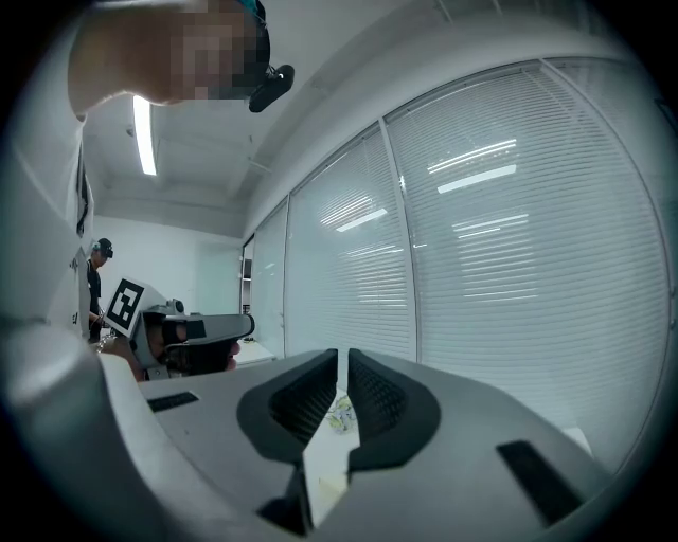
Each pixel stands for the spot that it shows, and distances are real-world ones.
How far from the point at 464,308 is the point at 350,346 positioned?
0.552m

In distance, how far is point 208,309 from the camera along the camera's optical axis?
2.287 m

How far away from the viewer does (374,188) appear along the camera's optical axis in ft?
2.525

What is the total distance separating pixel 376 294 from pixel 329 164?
1017mm

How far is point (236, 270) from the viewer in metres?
2.736

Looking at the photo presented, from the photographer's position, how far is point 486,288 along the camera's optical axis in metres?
0.408

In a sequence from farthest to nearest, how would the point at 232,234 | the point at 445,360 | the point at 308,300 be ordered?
the point at 232,234 → the point at 308,300 → the point at 445,360

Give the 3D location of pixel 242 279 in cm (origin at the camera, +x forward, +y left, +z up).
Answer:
(272.5, 184.1, -19.2)

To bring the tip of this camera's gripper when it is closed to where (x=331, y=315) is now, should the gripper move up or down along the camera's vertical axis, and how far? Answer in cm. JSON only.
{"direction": "down", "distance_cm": 21.1}

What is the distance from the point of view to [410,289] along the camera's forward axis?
573mm

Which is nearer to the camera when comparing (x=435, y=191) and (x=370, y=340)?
(x=435, y=191)

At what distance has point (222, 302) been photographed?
2.475m

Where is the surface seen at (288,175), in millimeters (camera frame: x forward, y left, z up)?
(1561, 565, 1038)

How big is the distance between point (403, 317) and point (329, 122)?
1644 mm

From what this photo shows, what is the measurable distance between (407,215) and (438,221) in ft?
0.433

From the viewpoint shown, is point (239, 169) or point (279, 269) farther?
point (239, 169)

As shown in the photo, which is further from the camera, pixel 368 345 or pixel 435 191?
pixel 368 345

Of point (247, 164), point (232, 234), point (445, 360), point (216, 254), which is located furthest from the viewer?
point (232, 234)

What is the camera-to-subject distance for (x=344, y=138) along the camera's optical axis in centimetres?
96.2

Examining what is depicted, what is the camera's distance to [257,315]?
1.748m

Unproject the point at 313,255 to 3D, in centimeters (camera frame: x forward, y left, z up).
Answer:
(107.5, 18.5, 9.6)

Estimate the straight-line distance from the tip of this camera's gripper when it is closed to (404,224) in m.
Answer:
0.627

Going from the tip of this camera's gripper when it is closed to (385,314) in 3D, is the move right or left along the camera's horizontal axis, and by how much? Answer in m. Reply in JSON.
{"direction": "right", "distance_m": 0.200}

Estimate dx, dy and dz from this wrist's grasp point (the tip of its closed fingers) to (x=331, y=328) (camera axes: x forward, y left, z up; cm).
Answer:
(77.5, 4.6, -28.4)

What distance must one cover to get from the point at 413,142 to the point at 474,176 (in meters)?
0.360

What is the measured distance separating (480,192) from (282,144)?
2.549 metres

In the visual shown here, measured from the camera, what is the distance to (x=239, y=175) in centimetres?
223.1
